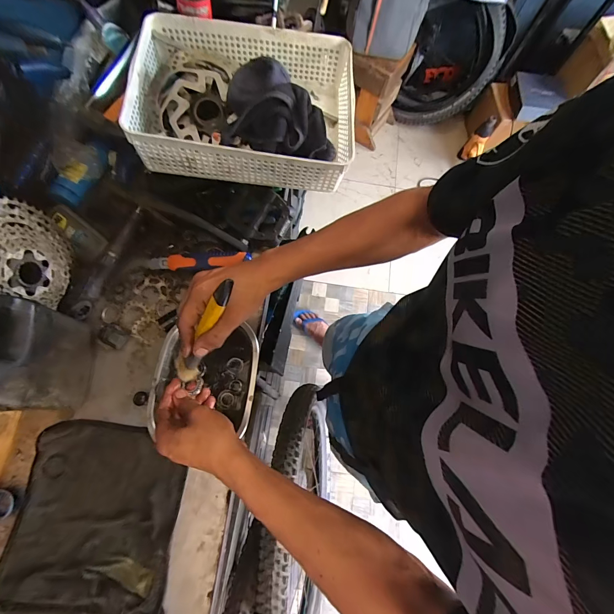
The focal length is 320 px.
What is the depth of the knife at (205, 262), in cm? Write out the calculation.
Opposite edges: (147, 264), (251, 259)
Real size across the line of sight ≈ 18.2 cm
Size in pixels = √((251 − 147)² + (264 − 259)²) = 104 px
Distance = focal length × real size / size in pixels = 320 × 18.2 / 104 = 56.0 cm
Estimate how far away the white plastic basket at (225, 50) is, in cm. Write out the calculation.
Opposite edges: (125, 90), (355, 118)
Real size across the line of sight ≈ 37.4 cm
Size in pixels = √((355 − 125)² + (118 − 90)²) = 232 px
Distance = focal length × real size / size in pixels = 320 × 37.4 / 232 = 51.6 cm
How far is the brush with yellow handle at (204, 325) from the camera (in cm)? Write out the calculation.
Opposite edges: (226, 279), (184, 383)
Real size across the line of sight ≈ 13.8 cm
Size in pixels = √((226 − 184)² + (383 − 279)²) = 112 px
Distance = focal length × real size / size in pixels = 320 × 13.8 / 112 = 39.4 cm
